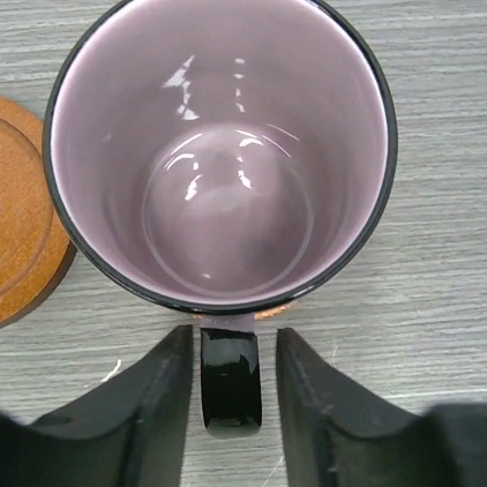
The gripper tips — how far from the purple cup seen at (x=220, y=132)? A rough figure will do. Don't use digits.
=> Seven centimetres.
